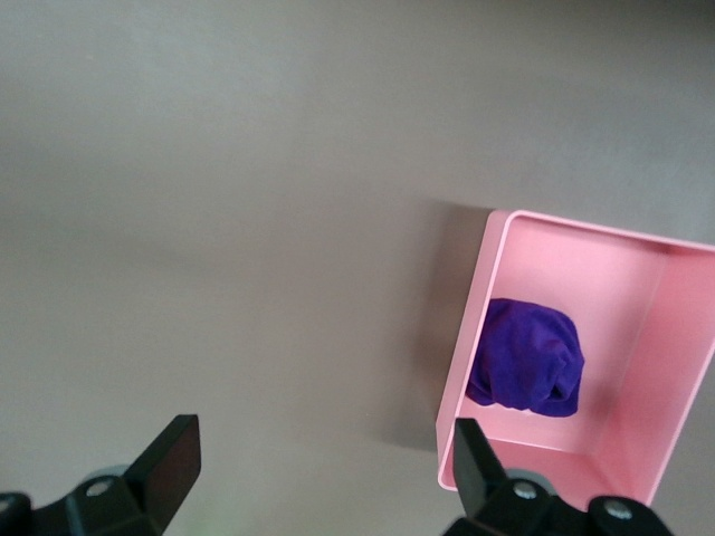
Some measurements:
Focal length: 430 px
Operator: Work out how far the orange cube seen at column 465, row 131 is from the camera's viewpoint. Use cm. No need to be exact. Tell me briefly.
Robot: This photo doesn't show any orange cube.
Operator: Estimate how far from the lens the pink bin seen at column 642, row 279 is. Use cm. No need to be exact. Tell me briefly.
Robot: I'd estimate 52 cm.
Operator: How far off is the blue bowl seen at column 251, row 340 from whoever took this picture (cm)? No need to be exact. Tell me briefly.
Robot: There isn't a blue bowl in this view.
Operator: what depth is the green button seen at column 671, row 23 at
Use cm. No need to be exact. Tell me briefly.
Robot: I don't see any green button in this image.
